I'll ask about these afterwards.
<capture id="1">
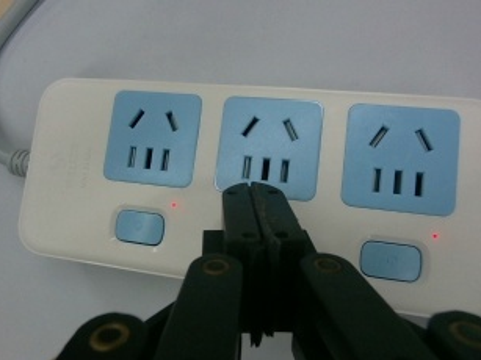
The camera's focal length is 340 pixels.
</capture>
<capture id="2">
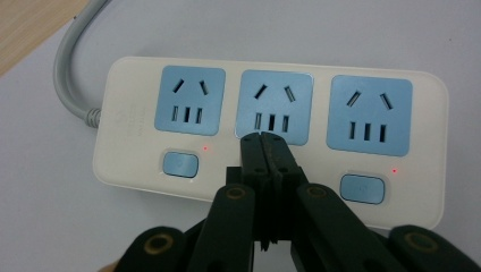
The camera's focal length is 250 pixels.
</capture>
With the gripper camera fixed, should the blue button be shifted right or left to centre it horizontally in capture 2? left
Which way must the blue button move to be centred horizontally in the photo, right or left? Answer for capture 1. left
